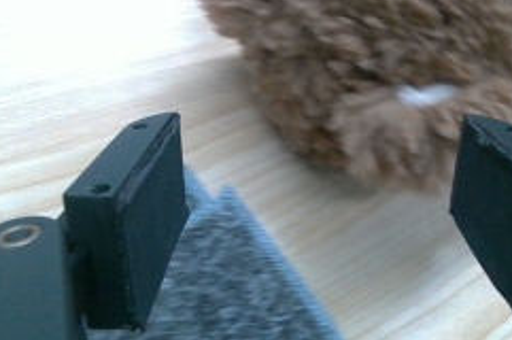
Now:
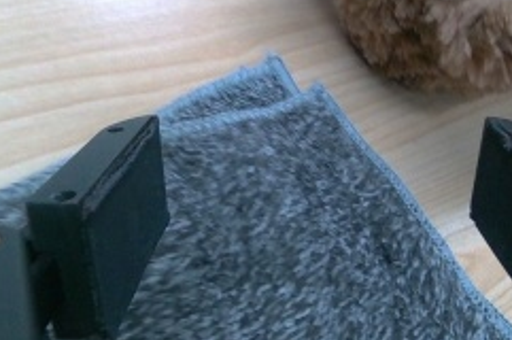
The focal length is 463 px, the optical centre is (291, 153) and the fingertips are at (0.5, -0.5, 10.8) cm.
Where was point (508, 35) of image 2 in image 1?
[410, 152]
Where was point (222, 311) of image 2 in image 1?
out of view
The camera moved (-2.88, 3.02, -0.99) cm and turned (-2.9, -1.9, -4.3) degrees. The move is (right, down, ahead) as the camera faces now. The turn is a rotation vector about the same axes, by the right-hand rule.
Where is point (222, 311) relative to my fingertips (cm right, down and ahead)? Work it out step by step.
Match in image 1: out of view, so can't triangulate
Estimated depth ≈ 12.8 cm
Right of the camera = (x - centre x) × depth / focal length = (222 - 291) × 12.8 / 463 = -1.9 cm
Down from the camera = (y - centre y) × depth / focal length = (311 - 153) × 12.8 / 463 = 4.4 cm
From the fingertips = (right, down, depth) - fingertips = (-1.9, 4.4, 12.8) - (0.5, -0.5, 10.8) = (-2.4, 4.9, 2.0) cm
Between the fingers? no
